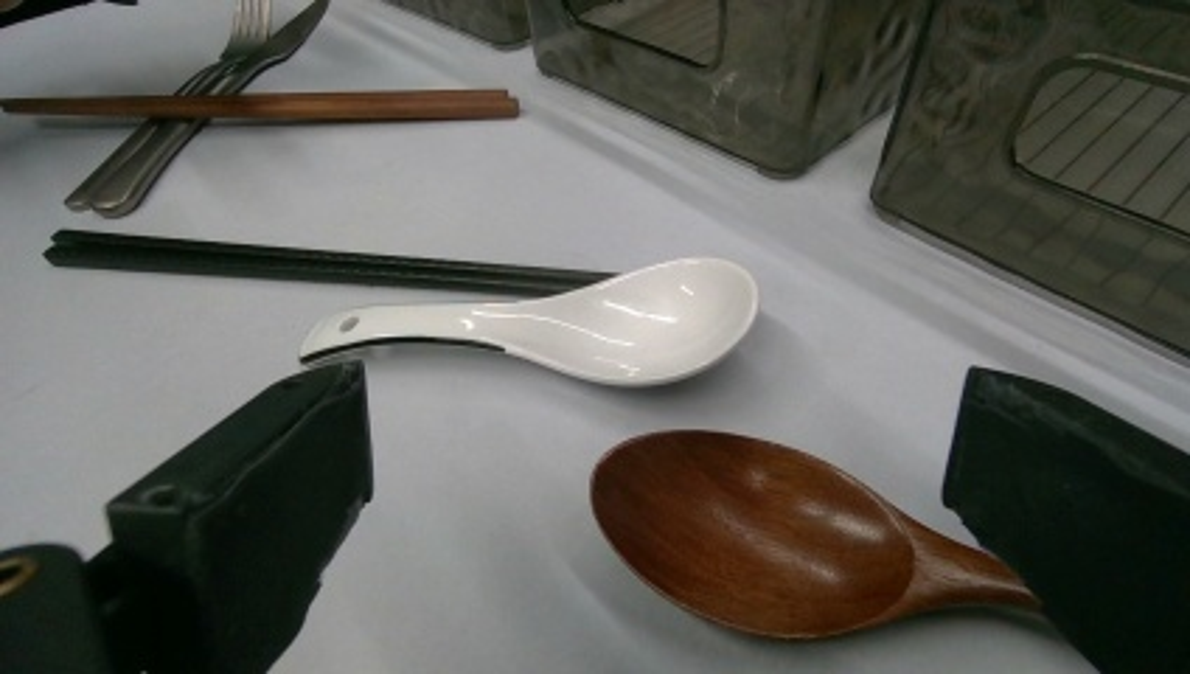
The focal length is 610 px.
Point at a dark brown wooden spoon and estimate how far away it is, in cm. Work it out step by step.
Position in the image: (759, 534)
Edge pixels: (590, 482), (963, 606)
Span in pixels = √((963 - 590)² + (606 - 482)²) = 393 px
True span ≈ 7.5 cm
Depth = focal length · true span / span in pixels = 610 · 7.5 / 393 = 11.6 cm
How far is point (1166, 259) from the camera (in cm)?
14.5
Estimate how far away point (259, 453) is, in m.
0.06
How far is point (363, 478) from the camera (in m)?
0.09
